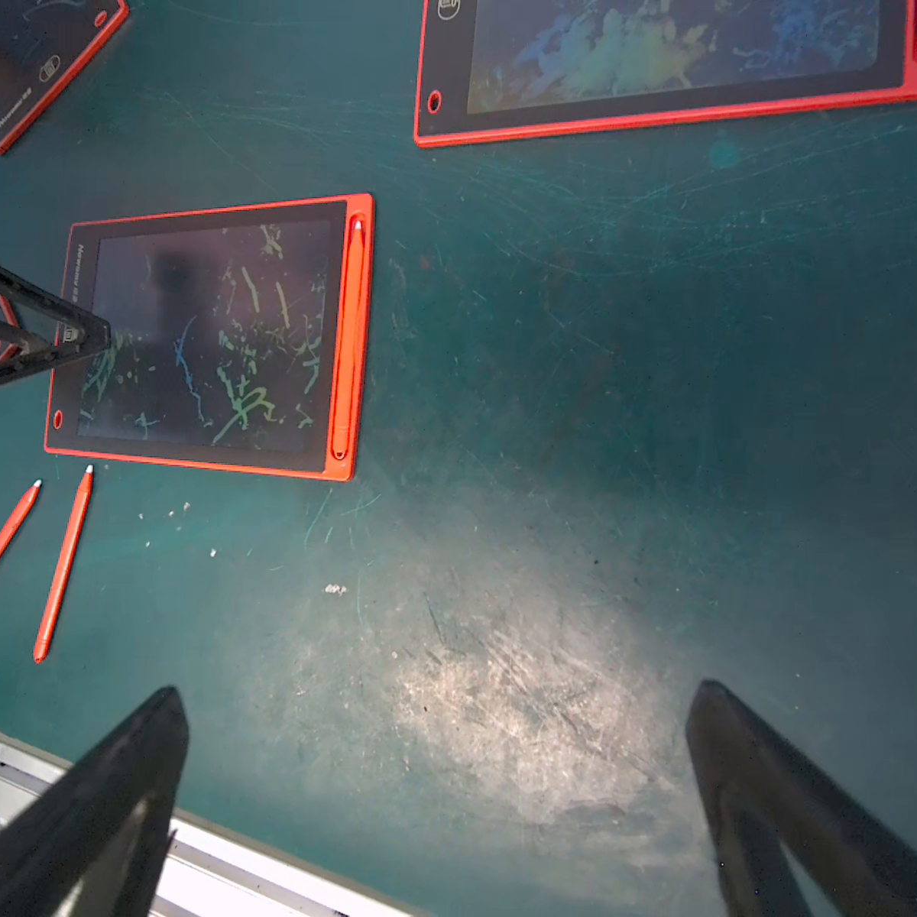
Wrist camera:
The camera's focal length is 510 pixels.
In the direction the gripper is pointing, how far off is the red stylus at pixel (x=351, y=341)? (in mm)
Answer: Along where the gripper points, the separation between its tips and the red stylus at pixel (x=351, y=341) is 206 millimetres.
Is the red stylus at pixel (x=351, y=341) located at the right of the gripper, in this picture?
Answer: no
